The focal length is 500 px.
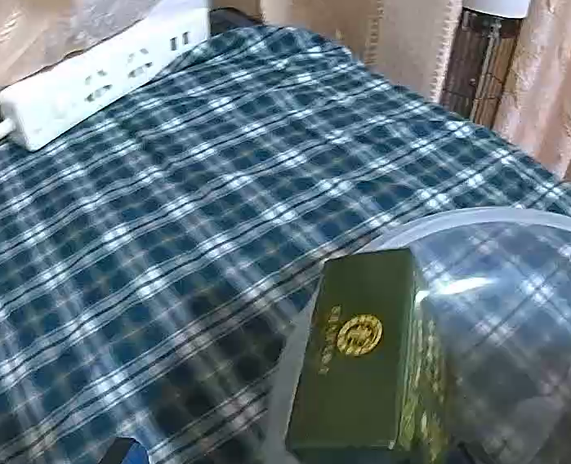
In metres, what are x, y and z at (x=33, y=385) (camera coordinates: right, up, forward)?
(-0.110, -0.062, 0.191)

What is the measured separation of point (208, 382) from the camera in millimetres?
193

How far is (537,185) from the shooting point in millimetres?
290

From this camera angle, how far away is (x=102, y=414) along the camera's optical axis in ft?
0.596

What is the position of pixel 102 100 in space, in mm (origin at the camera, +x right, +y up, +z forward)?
(-136, 102, 353)

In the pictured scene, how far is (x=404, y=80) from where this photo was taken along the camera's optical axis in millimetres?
525

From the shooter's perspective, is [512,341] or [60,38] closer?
[512,341]

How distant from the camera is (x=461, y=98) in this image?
1.953ft

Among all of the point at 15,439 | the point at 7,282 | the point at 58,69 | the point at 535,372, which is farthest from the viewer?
the point at 58,69

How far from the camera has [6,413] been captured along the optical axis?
0.180 m

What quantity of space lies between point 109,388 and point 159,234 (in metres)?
0.090

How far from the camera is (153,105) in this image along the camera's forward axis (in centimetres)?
34.9

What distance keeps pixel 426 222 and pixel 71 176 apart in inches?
8.40

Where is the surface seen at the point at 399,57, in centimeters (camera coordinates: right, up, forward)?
(11.9, 18.9, 50.8)

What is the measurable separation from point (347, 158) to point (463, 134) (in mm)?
91

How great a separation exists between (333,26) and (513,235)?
1.222 ft

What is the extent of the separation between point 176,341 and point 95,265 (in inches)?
2.63

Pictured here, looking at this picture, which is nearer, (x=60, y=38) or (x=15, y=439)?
(x=15, y=439)

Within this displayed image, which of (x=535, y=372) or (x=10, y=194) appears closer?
(x=535, y=372)

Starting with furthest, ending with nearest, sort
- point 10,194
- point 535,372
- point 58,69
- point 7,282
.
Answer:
point 58,69
point 10,194
point 7,282
point 535,372

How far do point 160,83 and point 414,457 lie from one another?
34.4 cm

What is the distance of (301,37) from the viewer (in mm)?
421

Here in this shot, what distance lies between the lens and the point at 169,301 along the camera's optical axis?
223 mm
